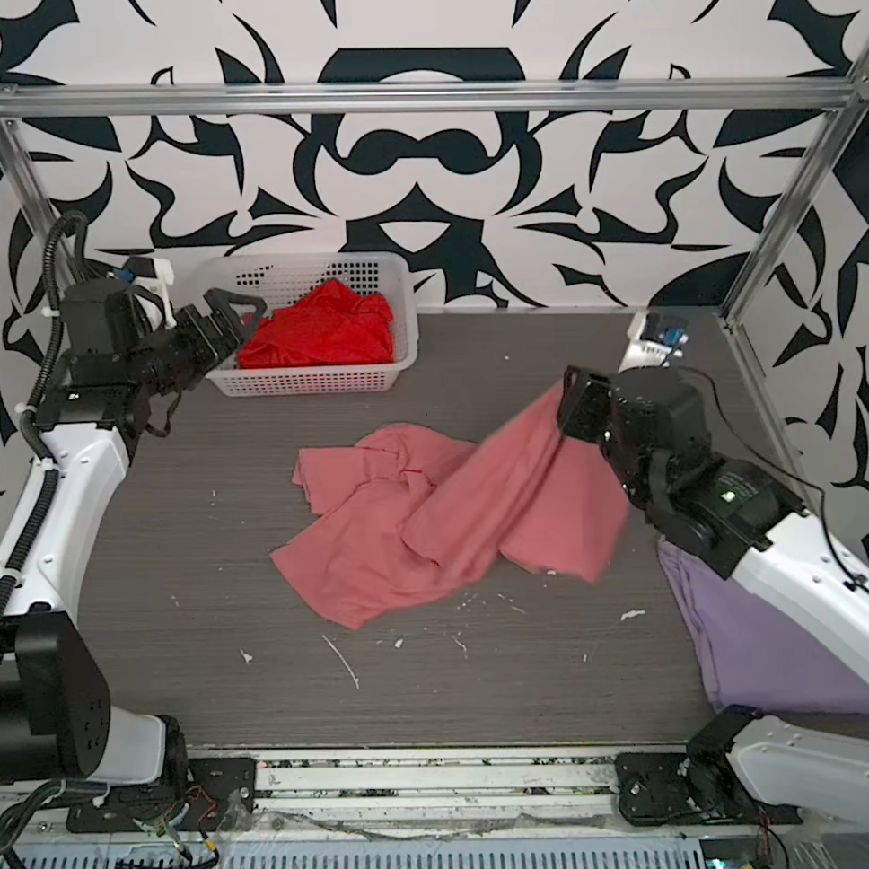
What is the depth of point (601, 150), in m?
1.044
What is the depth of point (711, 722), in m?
0.700
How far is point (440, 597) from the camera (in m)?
0.897
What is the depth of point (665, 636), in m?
0.871
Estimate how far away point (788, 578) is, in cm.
48.2
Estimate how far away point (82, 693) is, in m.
0.455
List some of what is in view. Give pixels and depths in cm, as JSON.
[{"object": "small green circuit board", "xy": [736, 867], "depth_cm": 71.6}, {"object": "white slotted cable duct", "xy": [554, 858], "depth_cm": 71.5}]
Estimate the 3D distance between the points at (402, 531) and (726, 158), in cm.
75.6
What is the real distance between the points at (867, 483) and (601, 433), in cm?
56.5
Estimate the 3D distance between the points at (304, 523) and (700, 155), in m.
0.821
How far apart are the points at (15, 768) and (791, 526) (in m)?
0.556
